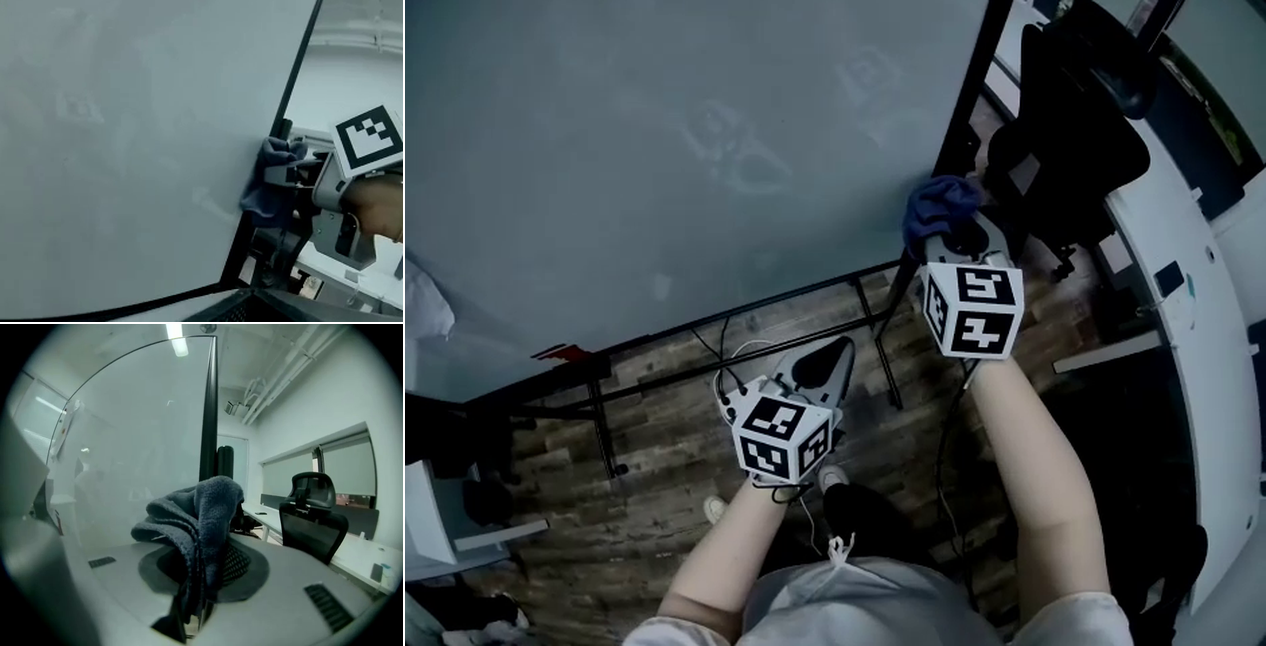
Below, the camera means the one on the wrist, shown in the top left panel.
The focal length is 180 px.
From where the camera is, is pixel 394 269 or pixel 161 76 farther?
pixel 394 269

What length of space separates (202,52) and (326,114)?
6.113ft

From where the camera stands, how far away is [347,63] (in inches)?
58.56

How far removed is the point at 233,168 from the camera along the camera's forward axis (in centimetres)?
25.3

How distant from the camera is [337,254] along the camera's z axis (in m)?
0.13

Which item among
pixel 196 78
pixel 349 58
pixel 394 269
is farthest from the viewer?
pixel 349 58

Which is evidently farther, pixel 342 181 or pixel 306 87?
pixel 306 87

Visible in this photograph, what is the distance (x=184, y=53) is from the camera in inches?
7.09

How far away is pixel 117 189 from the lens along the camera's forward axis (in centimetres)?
16.7

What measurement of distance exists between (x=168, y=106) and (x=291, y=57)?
0.822 feet

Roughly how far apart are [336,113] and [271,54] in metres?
1.73

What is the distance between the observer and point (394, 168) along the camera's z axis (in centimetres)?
10.5

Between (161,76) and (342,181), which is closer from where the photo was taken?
(342,181)

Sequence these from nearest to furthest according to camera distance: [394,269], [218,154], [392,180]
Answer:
[392,180] < [218,154] < [394,269]

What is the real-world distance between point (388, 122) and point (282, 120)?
7.59 inches

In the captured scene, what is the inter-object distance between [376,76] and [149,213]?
2236 millimetres

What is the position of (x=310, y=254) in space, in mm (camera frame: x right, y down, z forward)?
(636, 542, 812)

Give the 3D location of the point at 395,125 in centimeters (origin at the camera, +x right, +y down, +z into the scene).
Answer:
(16.3, -4.5, 10.1)

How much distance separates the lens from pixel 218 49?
0.20 metres

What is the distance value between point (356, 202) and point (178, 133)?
7.85 inches

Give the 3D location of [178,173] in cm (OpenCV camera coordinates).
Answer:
(-2.6, 1.3, 20.3)

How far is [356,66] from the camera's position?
1.40 m

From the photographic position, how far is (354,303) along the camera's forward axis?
479 millimetres
